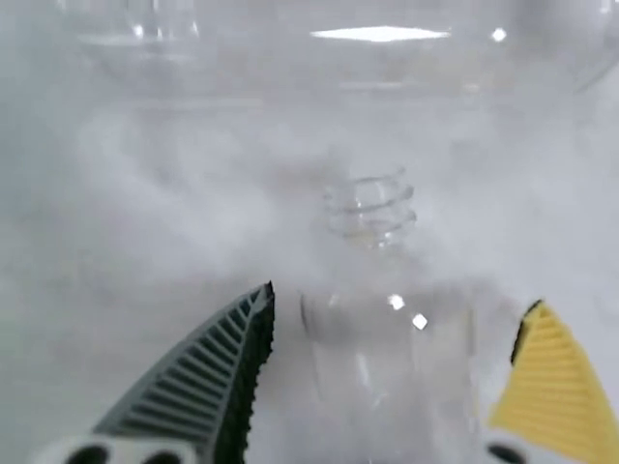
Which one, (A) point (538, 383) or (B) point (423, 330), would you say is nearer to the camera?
(A) point (538, 383)

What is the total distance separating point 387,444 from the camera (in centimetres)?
14.9

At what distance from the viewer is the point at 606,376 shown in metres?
0.145

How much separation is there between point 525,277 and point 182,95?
0.116 m

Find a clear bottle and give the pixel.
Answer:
(387, 367)

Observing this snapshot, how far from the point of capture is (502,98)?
4.62 inches

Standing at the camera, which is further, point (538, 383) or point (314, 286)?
point (314, 286)

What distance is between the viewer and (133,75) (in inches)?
4.72

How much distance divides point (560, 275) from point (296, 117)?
9.4cm

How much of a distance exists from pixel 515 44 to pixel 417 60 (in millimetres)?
25

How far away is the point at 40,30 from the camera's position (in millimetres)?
115

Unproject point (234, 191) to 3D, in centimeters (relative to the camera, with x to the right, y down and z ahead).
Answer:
(-2.2, -1.2, 12.8)

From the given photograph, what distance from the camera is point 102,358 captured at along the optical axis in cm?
14.8

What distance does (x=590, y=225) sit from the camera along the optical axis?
0.130 m

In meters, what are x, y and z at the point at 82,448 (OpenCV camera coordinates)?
(-0.038, 0.036, 0.073)

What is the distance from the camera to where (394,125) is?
0.121 m

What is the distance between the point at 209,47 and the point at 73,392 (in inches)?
4.90
